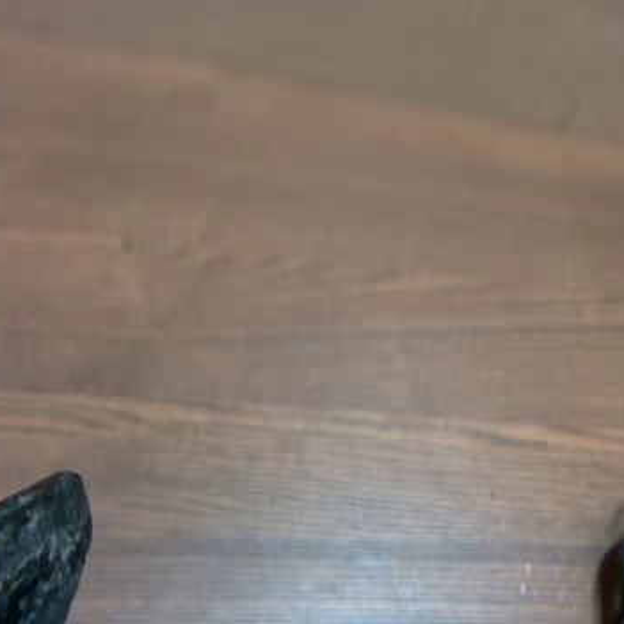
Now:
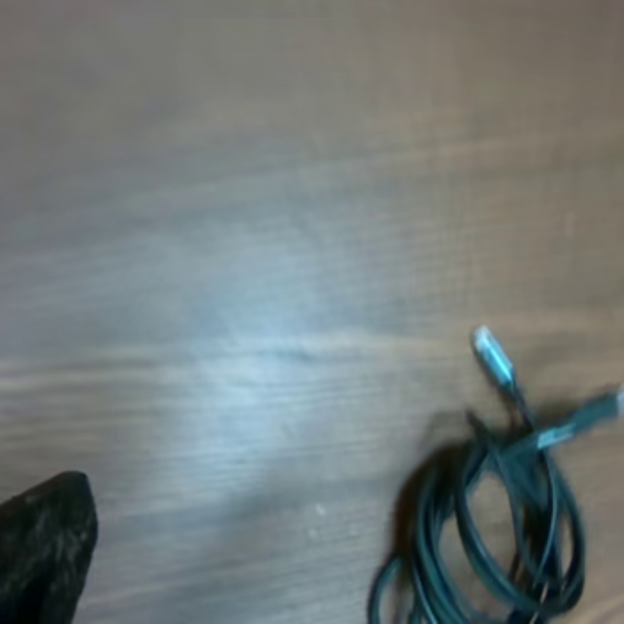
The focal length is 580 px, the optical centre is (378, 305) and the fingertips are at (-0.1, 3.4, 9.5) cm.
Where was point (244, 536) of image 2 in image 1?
[464, 580]
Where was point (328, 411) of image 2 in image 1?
[524, 484]
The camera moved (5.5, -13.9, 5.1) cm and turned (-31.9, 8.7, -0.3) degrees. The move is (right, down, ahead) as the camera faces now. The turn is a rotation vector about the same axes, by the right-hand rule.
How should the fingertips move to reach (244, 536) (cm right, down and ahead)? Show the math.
In image 1: (464, 580)
Lens distortion: small
With the camera's turn undone = (464, 580) rotated by (31.9, -8.7, 0.3) degrees = (369, 237)
Disparity in y = 237 - 536 = -299 px
Pixels from centre = 237 - 305 = -68 px
Depth = (focal length * move down - pixels from centre * move ahead) / disparity = (580 * (-13.9) - (-68) * 5.1) / (-299) = (-8062 - (-346.8)) / (-299) = -7715.2 / (-299) = 25.8 cm
Right of the camera = (x - centre x) * depth / focal length = (244 - 378) * 25.8 / 580 = -6.0 cm
Down from the camera = (y - centre y) * depth / focal length = (536 - 305) * 25.8 / 580 = 10.3 cm
Offset = (right, down, depth) - fingertips = (-6.0, 10.3, 25.8) - (-0.1, 3.4, 9.5) = (-5.9, 6.9, 16.3) cm
Between the fingers? no
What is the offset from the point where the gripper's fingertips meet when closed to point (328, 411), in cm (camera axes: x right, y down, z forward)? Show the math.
In image 1: (524, 484)
Lens distortion: small
With the camera's turn undone = (524, 484) rotated by (31.9, -8.7, 0.3) degrees = (430, 152)
Disparity in y = 152 - 411 = -259 px
Pixels from centre = 152 - 305 = -153 px
Depth = (focal length * move down - pixels from centre * move ahead) / disparity = (580 * (-13.9) - (-153) * 5.1) / (-259) = (-8062 - (-780.3)) / (-259) = -7281.7 / (-259) = 28.1 cm
Right of the camera = (x - centre x) * depth / focal length = (328 - 378) * 28.1 / 580 = -2.4 cm
Down from the camera = (y - centre y) * depth / focal length = (411 - 305) * 28.1 / 580 = 5.1 cm
Offset = (right, down, depth) - fingertips = (-2.4, 5.1, 28.1) - (-0.1, 3.4, 9.5) = (-2.3, 1.7, 18.6) cm
Between the fingers? no
